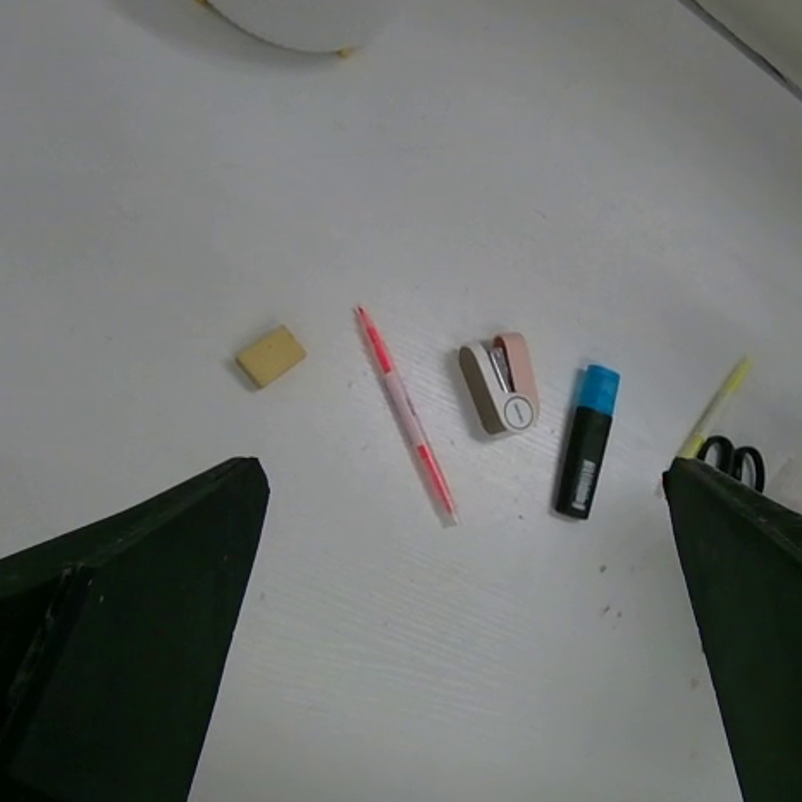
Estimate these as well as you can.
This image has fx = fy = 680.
Operator: Which side, left or right, should the arm veer to avoid clipping the black-handled scissors?
Robot: Left
Operator: If the tan eraser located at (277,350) gets towed away from the middle of the image, which side goes first, left or right?
Robot: Left
Operator: Which side of the photo is the tan eraser on, right or left?
Robot: Left
Operator: To back away from the black-handled scissors, should the gripper move toward the right or left side of the image?
Robot: Left
